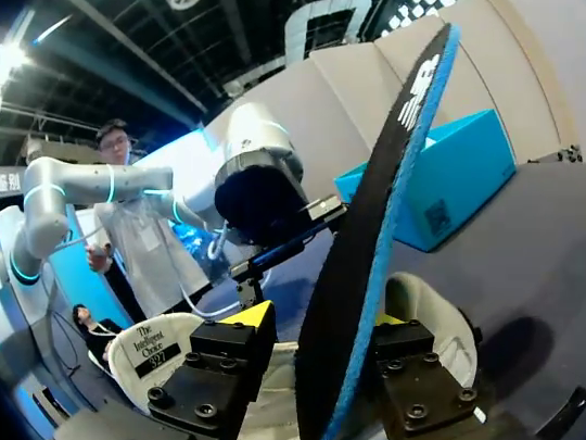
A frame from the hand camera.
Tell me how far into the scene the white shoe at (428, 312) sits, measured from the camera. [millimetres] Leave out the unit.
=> 91
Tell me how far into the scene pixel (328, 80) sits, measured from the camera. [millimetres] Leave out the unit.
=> 1578
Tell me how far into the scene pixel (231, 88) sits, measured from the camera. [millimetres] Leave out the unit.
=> 5321
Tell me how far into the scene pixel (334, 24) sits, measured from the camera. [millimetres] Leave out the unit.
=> 4052
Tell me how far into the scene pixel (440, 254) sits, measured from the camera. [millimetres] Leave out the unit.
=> 275
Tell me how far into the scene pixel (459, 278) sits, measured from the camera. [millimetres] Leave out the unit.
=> 209
